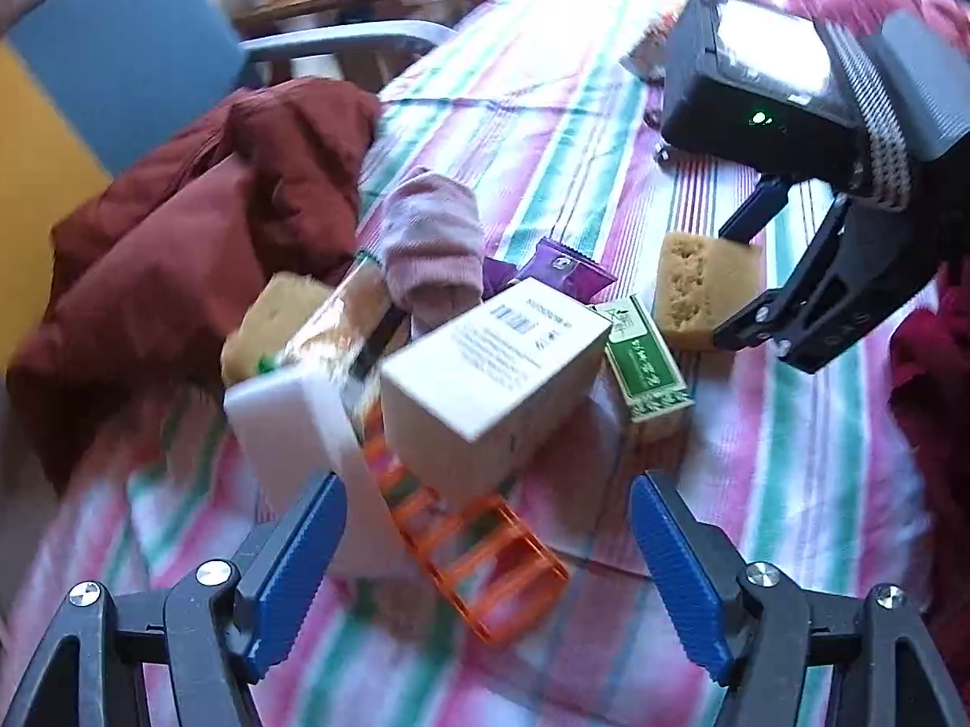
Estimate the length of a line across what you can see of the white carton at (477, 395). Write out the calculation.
Real size ≈ 11.0 cm
Edge pixels: (397, 455), (593, 312)
Size in pixels = sqrt((593 - 397)^2 + (455 - 312)^2) = 243 px
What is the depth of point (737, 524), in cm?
19.4
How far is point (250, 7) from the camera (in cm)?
92.5
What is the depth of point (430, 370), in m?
0.186
